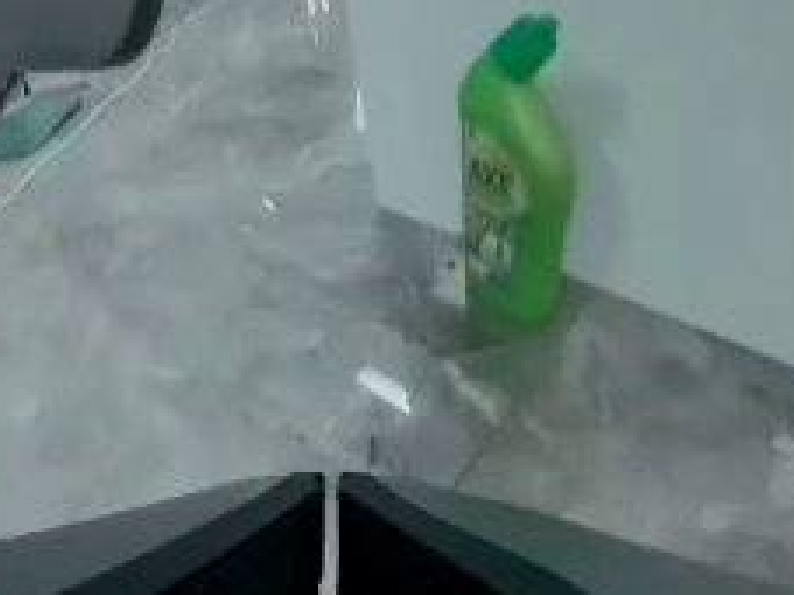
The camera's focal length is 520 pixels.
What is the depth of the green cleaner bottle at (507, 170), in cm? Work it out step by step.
Real size ≈ 6.3 cm
Endpoints: (462, 172), (570, 168)
Size in pixels = √((570 − 462)² + (172 − 168)²) = 108 px
Distance from the camera = focal length × real size / size in pixels = 520 × 6.3 / 108 = 30.3 cm
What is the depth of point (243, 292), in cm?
43.5
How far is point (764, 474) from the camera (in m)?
0.244
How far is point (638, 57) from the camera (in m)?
0.265
